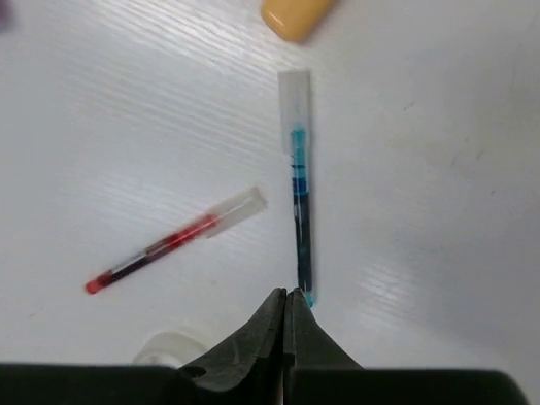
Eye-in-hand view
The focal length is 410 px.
To be level with the red pen at x=246, y=203, the gripper must still advance 9.4cm.
To be level with the teal-blue pen at x=295, y=82, the gripper must still advance 12.2cm.
In this image, the red pen at x=246, y=203 sits on the gripper's left.
Measured sideways from the fingers, the position of the teal-blue pen at x=295, y=82 is 0.1cm to the right.
